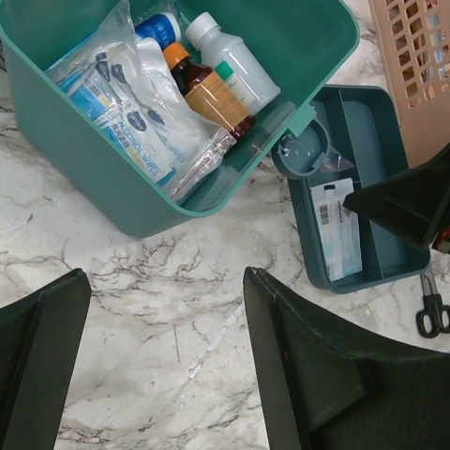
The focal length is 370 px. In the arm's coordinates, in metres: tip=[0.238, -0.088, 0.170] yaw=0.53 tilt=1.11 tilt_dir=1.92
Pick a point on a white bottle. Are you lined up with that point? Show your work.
White bottle: at (224, 52)
Where the gripper would land if lowered straight down: (102, 290)
Offset right in the image ≈ 0.090 m
Offset up in the image ≈ 0.208 m
Image right, in the arm's axes = (cos(yaw), sin(yaw)) = (cos(0.53), sin(0.53)) = (0.863, 0.506)
Image up, in the arm's axes = (-sin(yaw), cos(yaw)) = (-0.506, 0.863)
Move = offset right * image right + offset up * image up = 0.090 * (0.863, 0.506) + 0.208 * (-0.506, 0.863) = (-0.028, 0.225) m
Goal = tip + move = (0.238, -0.088) + (-0.028, 0.225) = (0.210, 0.137) m
Distance to move = sqrt((-0.028)^2 + 0.225^2) = 0.227 m
Lined up (within 0.02 m)? 0.227 >= 0.02, so no
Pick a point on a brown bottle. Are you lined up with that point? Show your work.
Brown bottle: at (208, 96)
Where the gripper would land if lowered straight down: (102, 290)
Offset right in the image ≈ 0.074 m
Offset up in the image ≈ 0.162 m
Image right, in the arm's axes = (cos(yaw), sin(yaw)) = (cos(0.53), sin(0.53)) = (0.863, 0.506)
Image up, in the arm's axes = (-sin(yaw), cos(yaw)) = (-0.506, 0.863)
Move = offset right * image right + offset up * image up = 0.074 * (0.863, 0.506) + 0.162 * (-0.506, 0.863) = (-0.018, 0.177) m
Goal = tip + move = (0.238, -0.088) + (-0.018, 0.177) = (0.220, 0.089) m
Distance to move = sqrt((-0.018)^2 + 0.177^2) = 0.178 m
Lined up (within 0.02 m)? 0.178 >= 0.02, so no
